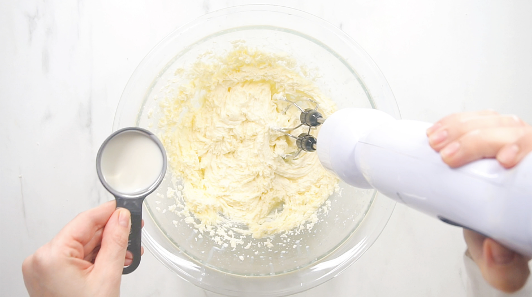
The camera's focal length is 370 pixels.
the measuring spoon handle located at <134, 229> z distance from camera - 30.3 centimetres
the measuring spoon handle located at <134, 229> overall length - 6.0 centimetres
